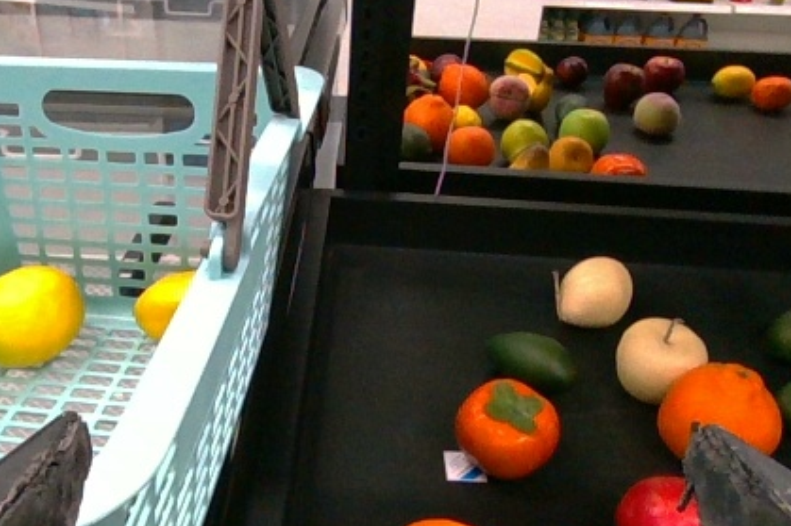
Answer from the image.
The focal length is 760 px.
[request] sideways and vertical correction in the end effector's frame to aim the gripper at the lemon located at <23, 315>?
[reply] 20.2 cm to the left, 19.3 cm down
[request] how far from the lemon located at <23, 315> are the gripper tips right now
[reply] 43.9 cm
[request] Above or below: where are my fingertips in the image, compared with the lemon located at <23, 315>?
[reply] below
